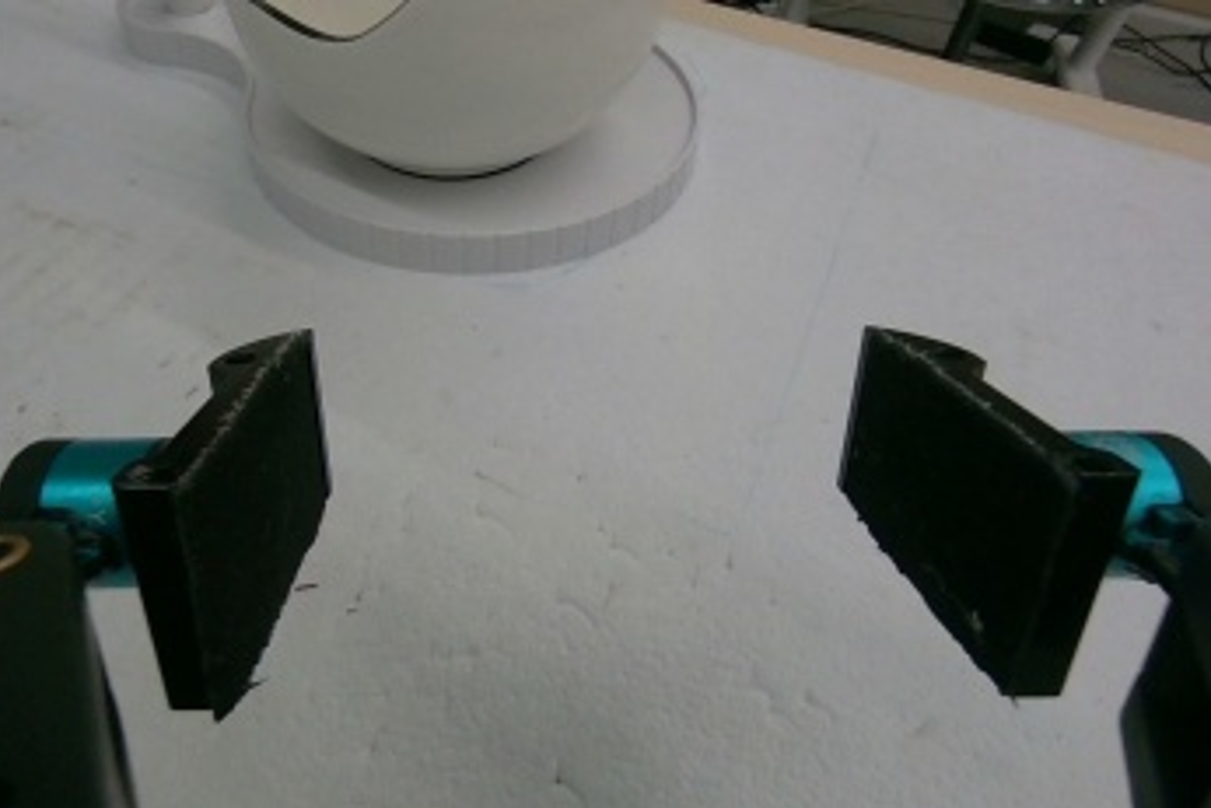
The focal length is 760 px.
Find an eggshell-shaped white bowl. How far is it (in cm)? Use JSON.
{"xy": [470, 82], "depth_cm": 19.9}
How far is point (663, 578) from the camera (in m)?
0.18
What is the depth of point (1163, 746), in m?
0.07
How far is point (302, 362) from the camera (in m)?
0.10
